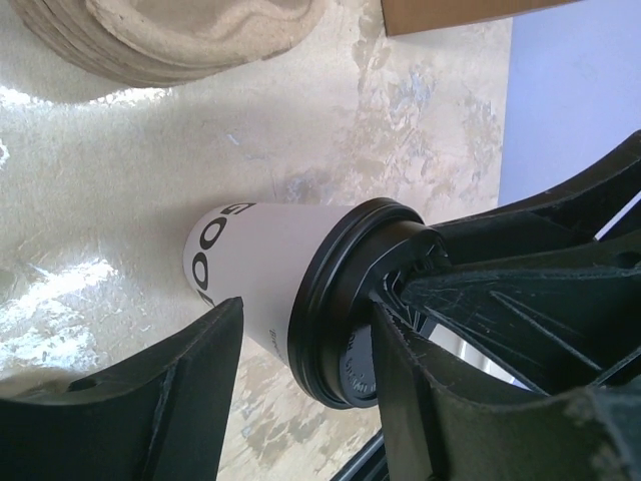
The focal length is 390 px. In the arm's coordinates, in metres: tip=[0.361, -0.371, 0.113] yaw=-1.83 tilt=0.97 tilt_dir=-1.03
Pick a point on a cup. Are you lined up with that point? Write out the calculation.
Cup: at (251, 272)
Spot straight below the gripper: (305, 308)
Offset right in the image: about -0.003 m
Offset up in the image: about 0.008 m
Image right, in the arm's axes = (cos(yaw), sin(yaw)) = (cos(-1.83), sin(-1.83)) = (-0.256, -0.967)
Image up, in the arm's axes = (-sin(yaw), cos(yaw)) = (0.967, -0.256)
Move = offset right * image right + offset up * image up = -0.003 * (-0.256, -0.967) + 0.008 * (0.967, -0.256) = (0.009, 0.001) m
Goal = tip + move = (0.361, -0.371) + (0.009, 0.001) = (0.370, -0.370) m
Length of the move = sqrt(0.009^2 + 0.001^2) = 0.009 m
Lined up (within 0.02 m)? 0.009 < 0.02, so yes
